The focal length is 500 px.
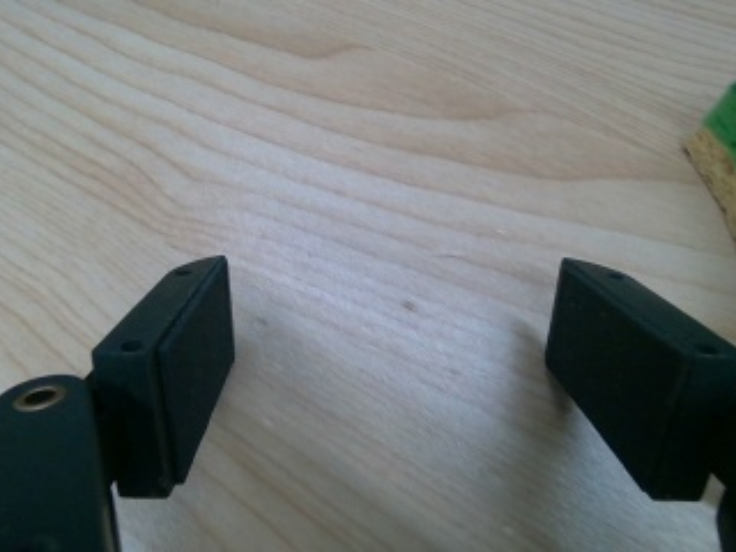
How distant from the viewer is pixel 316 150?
0.437ft

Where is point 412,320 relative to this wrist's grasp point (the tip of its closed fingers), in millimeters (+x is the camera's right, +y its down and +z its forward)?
(5, 4, -1)

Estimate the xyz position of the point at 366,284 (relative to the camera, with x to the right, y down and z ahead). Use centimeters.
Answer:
(0.0, 0.2, 11.6)

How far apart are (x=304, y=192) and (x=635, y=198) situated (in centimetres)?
8.5

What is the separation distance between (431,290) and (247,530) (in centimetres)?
6.2

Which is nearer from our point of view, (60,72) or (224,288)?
(224,288)

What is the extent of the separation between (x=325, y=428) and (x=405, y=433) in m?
0.016

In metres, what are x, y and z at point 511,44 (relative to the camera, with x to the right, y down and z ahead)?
(0.045, -0.072, 0.157)

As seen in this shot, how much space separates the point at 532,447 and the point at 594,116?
96 millimetres

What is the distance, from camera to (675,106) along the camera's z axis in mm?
147

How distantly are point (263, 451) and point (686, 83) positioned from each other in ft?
0.516

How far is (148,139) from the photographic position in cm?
13.2

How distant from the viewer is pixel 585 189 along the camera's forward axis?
0.131 meters

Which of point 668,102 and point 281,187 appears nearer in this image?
point 281,187

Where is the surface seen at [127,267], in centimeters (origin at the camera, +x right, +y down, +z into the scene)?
(-5.6, -0.2, 11.4)

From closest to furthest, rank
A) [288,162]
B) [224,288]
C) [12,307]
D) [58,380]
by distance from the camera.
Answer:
[58,380], [224,288], [12,307], [288,162]

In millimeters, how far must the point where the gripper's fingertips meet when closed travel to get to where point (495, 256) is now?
29

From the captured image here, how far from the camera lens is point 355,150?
134 millimetres

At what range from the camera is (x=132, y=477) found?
0.067 m

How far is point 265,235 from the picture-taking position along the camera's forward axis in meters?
0.120

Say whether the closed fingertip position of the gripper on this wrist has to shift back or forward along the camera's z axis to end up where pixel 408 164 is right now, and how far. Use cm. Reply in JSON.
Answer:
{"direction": "forward", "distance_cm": 2.0}

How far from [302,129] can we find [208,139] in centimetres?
2.6

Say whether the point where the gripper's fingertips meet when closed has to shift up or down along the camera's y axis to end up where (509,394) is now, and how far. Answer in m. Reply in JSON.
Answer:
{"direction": "down", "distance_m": 0.018}

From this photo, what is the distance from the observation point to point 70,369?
0.102 m

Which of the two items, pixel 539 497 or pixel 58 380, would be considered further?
pixel 539 497

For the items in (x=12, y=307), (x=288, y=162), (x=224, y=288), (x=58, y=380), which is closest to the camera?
(x=58, y=380)

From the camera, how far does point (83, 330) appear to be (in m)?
0.107
